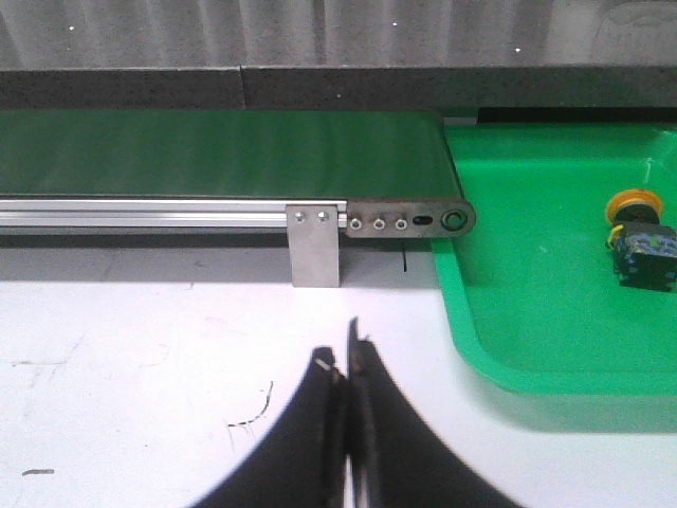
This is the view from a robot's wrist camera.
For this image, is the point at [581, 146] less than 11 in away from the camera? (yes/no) no
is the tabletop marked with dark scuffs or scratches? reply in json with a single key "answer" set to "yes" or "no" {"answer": "yes"}
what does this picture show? a dark gripper reaches over a scuffed white table, with a green belt-like surface on a metal frame behind it and a green tray holding a black and orange part on the right.
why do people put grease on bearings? it cuts down friction and wear so the parts turn smoothly.
